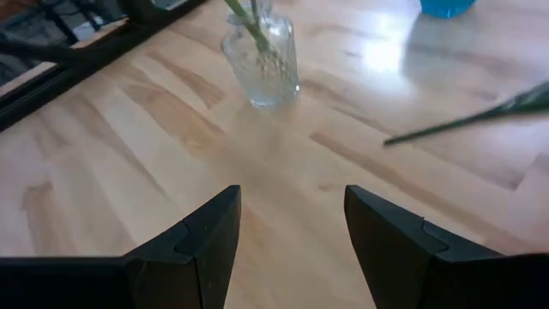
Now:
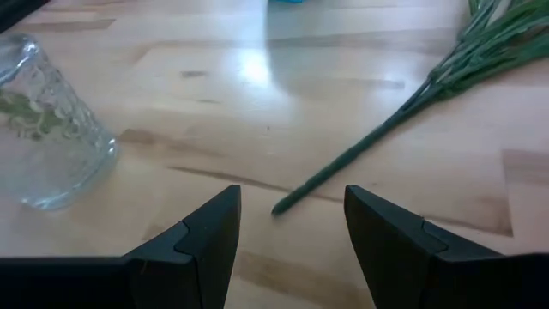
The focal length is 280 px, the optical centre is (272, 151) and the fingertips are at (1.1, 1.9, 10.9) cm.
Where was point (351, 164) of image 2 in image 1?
[436, 133]
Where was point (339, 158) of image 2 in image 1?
[430, 128]
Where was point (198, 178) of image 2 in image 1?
[346, 117]
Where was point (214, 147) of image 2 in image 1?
[358, 102]
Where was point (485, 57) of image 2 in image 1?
out of view
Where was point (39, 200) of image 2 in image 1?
[260, 102]
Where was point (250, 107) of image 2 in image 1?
[386, 86]
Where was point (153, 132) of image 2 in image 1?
[322, 85]
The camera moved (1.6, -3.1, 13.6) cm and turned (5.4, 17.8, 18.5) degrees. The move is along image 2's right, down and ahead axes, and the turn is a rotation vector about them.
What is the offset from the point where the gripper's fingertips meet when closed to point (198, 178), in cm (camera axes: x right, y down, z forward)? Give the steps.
In image 1: (346, 117)
Lens distortion: small
Without the rotation = (346, 117) rotated by (-5.4, -17.8, -18.5) degrees = (249, 137)
Parallax in x = 249 - 198 = 51 px
Pixels from centre = 249 - 272 = -23 px
Depth = (focal length * move right - pixels from centre * move ahead) / parallax = (280 * 1.6 - (-23) * 13.6) / 51 = (448 - (-312.8)) / 51 = 760.8 / 51 = 14.9 cm
Right of the camera = (x - centre x) * depth / focal length = (198 - 272) * 14.9 / 280 = -3.9 cm
Down from the camera = (y - centre y) * depth / focal length = (178 - 151) * 14.9 / 280 = 1.4 cm
From the fingertips = (right, down, depth) - fingertips = (-3.9, 1.4, 14.9) - (1.1, 1.9, 10.9) = (-5.0, -0.5, 4.0) cm
Between the fingers? no
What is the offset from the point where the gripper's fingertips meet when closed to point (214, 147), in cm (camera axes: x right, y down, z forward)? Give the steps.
In image 1: (358, 102)
Lens distortion: small
Without the rotation = (358, 102) rotated by (-5.4, -17.8, -18.5) degrees = (255, 120)
Parallax in x = 255 - 214 = 41 px
Pixels from centre = 255 - 272 = -17 px
Depth = (focal length * move right - pixels from centre * move ahead) / parallax = (280 * 1.6 - (-17) * 13.6) / 41 = (448 - (-231.2)) / 41 = 679.2 / 41 = 16.6 cm
Right of the camera = (x - centre x) * depth / focal length = (214 - 272) * 16.6 / 280 = -3.4 cm
Down from the camera = (y - centre y) * depth / focal length = (147 - 151) * 16.6 / 280 = -0.2 cm
From the fingertips = (right, down, depth) - fingertips = (-3.4, -0.2, 16.6) - (1.1, 1.9, 10.9) = (-4.5, -2.1, 5.7) cm
Between the fingers? no
